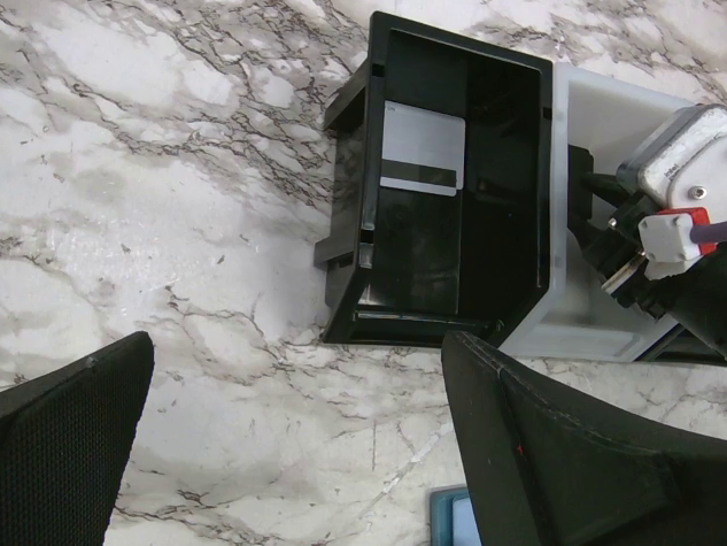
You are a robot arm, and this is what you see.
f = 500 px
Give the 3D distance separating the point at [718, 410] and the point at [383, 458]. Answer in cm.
32.3

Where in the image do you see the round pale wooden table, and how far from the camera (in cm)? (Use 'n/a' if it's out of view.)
n/a

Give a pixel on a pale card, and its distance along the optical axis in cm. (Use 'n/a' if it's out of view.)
[420, 148], 35.8 centimetres

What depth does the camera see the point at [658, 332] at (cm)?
35.9

